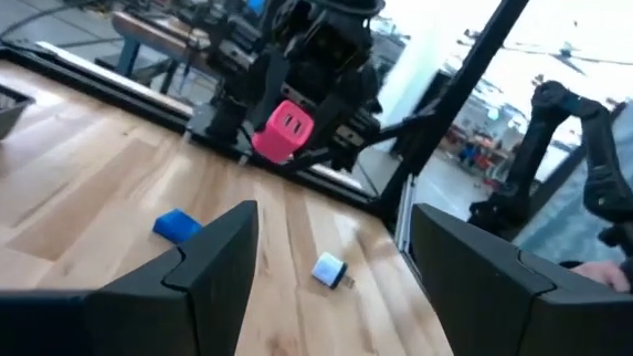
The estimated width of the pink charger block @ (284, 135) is 31 mm.
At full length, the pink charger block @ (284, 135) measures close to 50 mm.
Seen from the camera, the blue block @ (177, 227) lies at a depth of 370 mm.
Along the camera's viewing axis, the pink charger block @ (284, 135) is 278 mm out.
